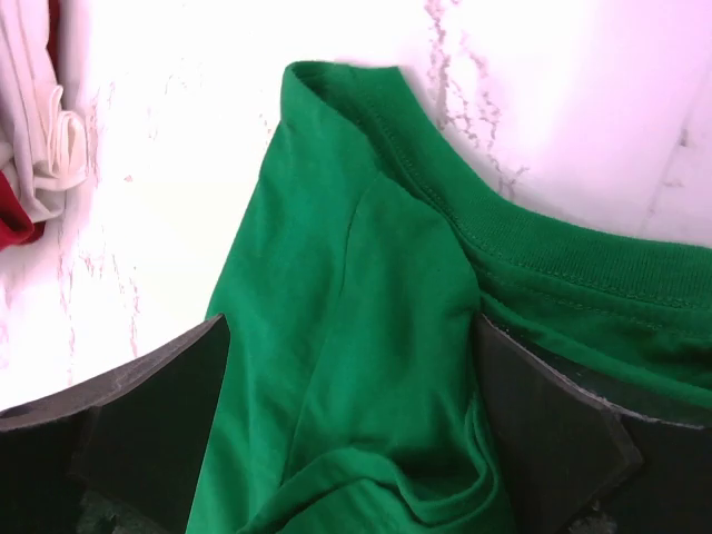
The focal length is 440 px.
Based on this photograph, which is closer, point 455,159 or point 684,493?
point 684,493

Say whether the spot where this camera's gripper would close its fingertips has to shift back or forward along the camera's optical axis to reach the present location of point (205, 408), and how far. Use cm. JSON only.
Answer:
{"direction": "back", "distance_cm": 2.2}

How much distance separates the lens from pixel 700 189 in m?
0.119

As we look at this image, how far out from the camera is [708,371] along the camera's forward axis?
4.41 inches

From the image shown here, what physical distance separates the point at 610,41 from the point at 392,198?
0.082 meters

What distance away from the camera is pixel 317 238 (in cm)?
17.6

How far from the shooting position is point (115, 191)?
12.02 inches

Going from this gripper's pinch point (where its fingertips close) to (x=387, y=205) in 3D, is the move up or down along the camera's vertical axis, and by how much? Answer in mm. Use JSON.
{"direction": "up", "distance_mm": 43}

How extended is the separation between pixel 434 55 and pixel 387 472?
0.152 m

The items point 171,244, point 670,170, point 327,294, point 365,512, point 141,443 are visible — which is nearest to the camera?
point 141,443

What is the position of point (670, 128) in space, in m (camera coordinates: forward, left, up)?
(0.123, -0.091, 0.040)

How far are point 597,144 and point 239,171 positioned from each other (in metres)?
0.167

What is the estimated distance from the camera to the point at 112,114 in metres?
0.310

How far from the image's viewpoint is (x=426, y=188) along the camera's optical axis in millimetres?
155

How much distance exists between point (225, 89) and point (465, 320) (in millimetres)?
185

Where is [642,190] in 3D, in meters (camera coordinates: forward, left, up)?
(0.127, -0.085, 0.023)

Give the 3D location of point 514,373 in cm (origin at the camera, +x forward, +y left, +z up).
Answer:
(11.1, -4.1, -2.7)

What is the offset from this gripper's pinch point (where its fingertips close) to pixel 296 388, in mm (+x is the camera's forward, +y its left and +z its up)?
(28, 21, -28)

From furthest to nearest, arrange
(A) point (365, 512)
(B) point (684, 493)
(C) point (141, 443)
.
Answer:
(A) point (365, 512)
(C) point (141, 443)
(B) point (684, 493)

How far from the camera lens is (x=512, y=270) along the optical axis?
0.445 feet

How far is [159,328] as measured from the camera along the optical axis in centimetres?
26.9

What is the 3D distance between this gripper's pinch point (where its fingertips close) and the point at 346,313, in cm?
1.5

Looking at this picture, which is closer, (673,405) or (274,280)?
(673,405)

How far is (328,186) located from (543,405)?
0.367 ft

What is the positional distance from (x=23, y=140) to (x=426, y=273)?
1.091 ft

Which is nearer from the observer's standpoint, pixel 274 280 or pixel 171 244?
pixel 274 280

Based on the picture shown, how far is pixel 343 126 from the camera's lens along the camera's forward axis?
16.8cm
